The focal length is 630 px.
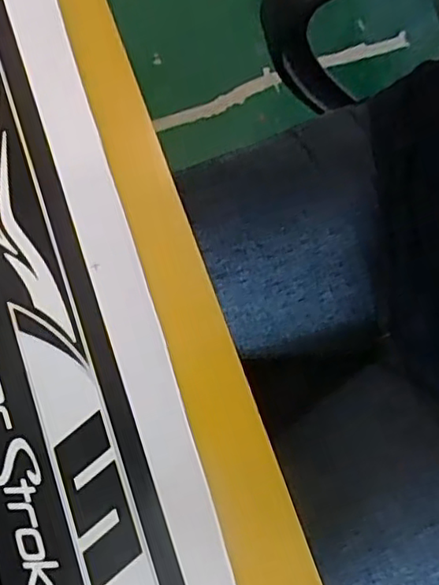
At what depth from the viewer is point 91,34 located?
606mm

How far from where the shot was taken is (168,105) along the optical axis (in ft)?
3.92

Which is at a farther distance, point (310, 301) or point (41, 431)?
point (310, 301)

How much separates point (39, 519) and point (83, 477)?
0.02m

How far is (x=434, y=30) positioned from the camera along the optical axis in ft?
4.30

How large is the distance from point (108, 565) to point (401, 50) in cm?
127.0

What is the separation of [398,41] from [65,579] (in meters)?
1.28

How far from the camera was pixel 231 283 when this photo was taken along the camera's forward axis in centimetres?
47.2

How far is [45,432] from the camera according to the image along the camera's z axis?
0.715 ft

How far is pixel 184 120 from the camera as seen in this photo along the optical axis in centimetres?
121.0

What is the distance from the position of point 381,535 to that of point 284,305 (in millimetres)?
181

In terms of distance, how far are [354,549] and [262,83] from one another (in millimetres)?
968

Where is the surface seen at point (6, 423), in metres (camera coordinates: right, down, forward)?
(-0.077, 0.048, 0.217)

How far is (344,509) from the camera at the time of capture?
0.45 m

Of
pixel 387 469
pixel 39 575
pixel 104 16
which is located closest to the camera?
pixel 39 575

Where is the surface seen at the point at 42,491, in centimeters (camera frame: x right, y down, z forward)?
(-6.3, 7.1, 21.1)

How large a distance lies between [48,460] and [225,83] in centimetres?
110.2

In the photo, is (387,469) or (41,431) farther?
(387,469)

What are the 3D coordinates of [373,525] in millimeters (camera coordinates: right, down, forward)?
(110, 168, 450)

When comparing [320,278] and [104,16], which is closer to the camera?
[320,278]

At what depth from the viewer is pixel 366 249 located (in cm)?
49.2

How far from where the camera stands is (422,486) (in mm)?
457

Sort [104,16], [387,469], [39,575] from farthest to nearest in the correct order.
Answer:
[104,16], [387,469], [39,575]
